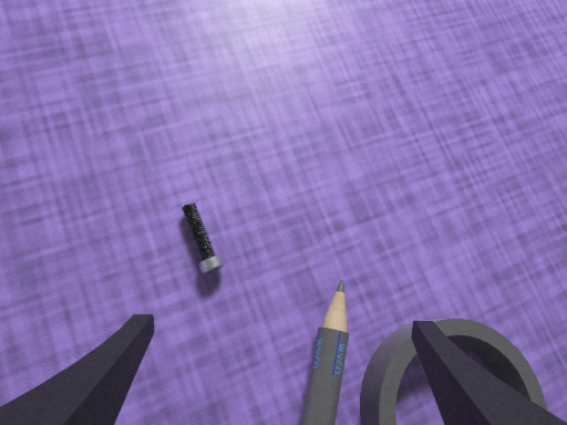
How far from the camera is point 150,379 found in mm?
199

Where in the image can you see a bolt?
[202,240]

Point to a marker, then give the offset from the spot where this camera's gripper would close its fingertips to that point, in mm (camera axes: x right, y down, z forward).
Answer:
(327,364), offset (22, 36, 60)

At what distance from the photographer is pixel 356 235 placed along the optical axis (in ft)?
0.796

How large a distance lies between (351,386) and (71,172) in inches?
7.36

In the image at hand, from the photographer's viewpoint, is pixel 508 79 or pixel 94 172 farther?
pixel 508 79

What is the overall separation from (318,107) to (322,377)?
6.25 inches

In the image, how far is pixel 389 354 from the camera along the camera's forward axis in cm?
20.8

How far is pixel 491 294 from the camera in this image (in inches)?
9.85

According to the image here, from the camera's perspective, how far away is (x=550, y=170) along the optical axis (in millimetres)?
286

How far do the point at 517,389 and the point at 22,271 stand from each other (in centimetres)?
26.0

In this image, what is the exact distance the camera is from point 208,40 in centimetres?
25.8

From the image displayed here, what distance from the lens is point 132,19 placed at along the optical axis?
0.823ft

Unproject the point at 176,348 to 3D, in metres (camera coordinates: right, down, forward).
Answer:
(-0.053, 0.068, 0.206)

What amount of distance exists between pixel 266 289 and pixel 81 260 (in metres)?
0.095

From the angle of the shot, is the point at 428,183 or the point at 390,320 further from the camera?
the point at 428,183

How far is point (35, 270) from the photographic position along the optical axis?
0.662 feet

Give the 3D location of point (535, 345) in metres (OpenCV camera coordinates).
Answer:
(0.151, 0.080, 0.247)
